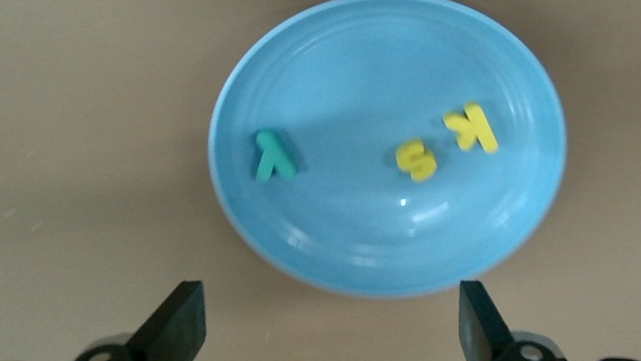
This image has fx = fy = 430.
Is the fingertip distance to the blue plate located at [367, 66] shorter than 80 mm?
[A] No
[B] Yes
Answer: A
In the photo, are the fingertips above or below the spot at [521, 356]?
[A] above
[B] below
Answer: A
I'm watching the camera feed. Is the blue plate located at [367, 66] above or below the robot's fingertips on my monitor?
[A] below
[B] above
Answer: B
